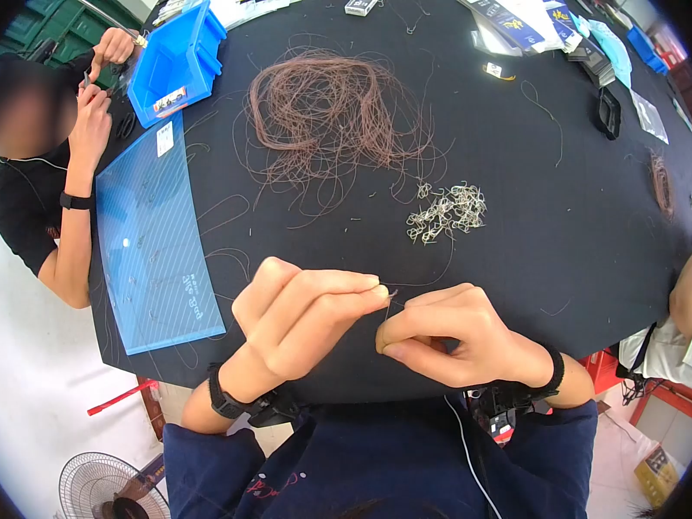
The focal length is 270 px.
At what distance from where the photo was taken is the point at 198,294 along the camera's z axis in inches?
10.98

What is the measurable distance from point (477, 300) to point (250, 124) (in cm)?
29.4

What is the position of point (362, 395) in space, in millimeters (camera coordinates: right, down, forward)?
(19, 151, 266)

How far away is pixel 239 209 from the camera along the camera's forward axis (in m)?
0.27

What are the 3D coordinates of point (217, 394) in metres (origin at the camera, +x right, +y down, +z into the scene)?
(-0.123, 0.130, 0.209)

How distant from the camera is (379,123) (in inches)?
9.99

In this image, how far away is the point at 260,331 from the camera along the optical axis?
13.6cm

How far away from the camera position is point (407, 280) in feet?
0.85

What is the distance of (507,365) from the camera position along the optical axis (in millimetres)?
160

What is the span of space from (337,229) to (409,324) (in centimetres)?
14.3

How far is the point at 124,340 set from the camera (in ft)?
0.95

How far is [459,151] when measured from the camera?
249 millimetres

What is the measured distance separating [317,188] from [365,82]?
144mm

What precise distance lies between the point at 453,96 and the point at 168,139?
376 millimetres

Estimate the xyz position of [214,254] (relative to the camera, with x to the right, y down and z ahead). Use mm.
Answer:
(-149, -6, 275)

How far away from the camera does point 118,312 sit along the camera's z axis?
286mm

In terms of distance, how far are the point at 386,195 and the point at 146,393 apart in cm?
153.8

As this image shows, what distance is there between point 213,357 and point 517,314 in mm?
363
